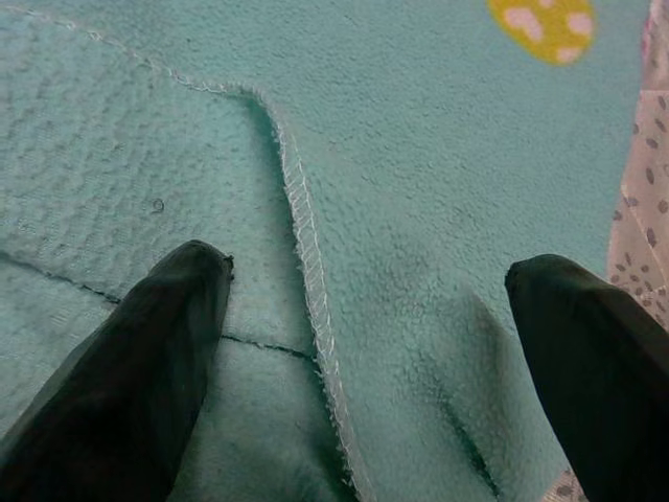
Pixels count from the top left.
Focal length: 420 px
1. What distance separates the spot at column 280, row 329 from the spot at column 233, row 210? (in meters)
0.030 metres
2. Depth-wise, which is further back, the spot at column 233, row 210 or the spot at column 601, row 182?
The spot at column 601, row 182
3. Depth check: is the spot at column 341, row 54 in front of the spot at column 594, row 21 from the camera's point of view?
Yes
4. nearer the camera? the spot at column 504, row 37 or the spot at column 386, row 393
The spot at column 386, row 393
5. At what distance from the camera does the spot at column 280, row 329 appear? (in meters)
0.096 metres
